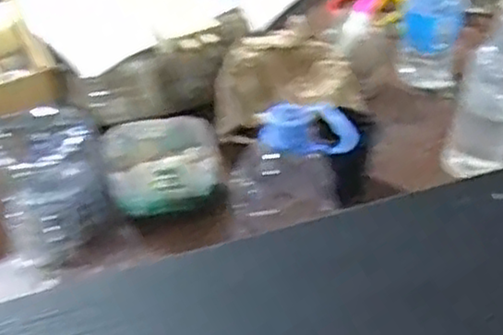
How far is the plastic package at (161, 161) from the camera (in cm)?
66.6
